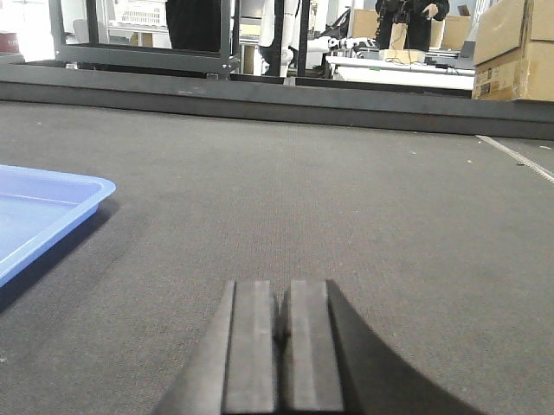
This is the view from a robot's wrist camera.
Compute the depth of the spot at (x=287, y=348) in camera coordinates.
Looks like 8.9 centimeters.
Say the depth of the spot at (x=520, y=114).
It's about 94.5 centimeters away.
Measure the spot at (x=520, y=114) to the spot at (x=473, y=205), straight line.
Around 50.0 centimeters.
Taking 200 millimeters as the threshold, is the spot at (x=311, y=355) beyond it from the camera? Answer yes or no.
no
